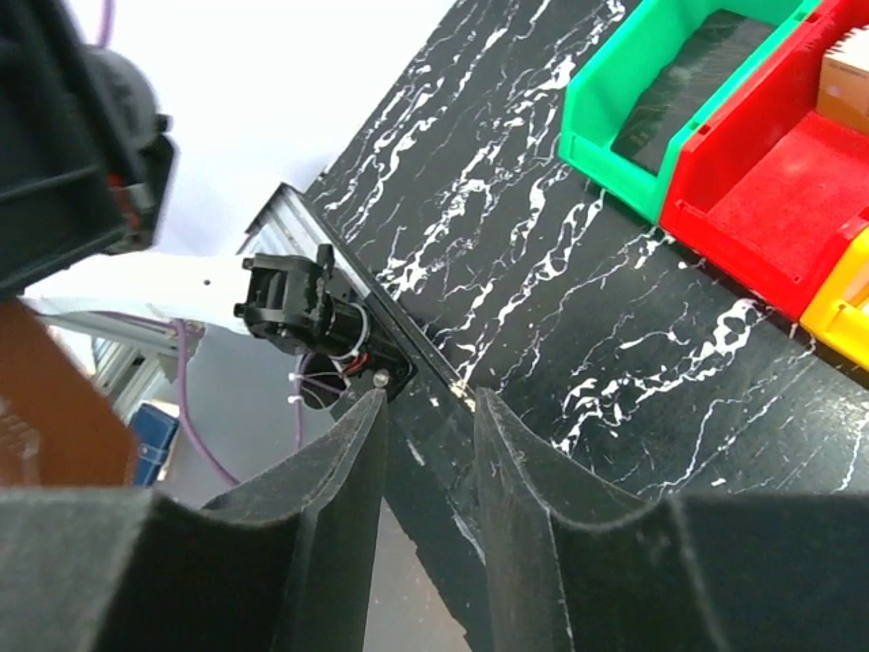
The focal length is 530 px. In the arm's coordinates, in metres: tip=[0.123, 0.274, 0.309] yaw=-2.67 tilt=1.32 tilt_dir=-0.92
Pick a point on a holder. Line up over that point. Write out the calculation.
Holder: at (41, 408)
Spot straight below the gripper: (679, 494)
Offset right in the picture ~ -0.086 m
Offset up in the picture ~ -0.003 m
Picture right, in the arm's axes = (cos(yaw), sin(yaw)) = (cos(-2.67), sin(-2.67)) = (-0.891, -0.454)
Picture up, in the arm's axes = (-sin(yaw), cos(yaw)) = (0.454, -0.891)
Move = offset right * picture right + offset up * picture up = -0.086 * (-0.891, -0.454) + (-0.003) * (0.454, -0.891) = (0.075, 0.042) m
New position = tip + move = (0.123, 0.274) + (0.075, 0.042) = (0.198, 0.316) m
Length of the move = sqrt(0.075**2 + 0.042**2) = 0.086 m
Lined up already (within 0.02 m)? 0.086 >= 0.02, so no
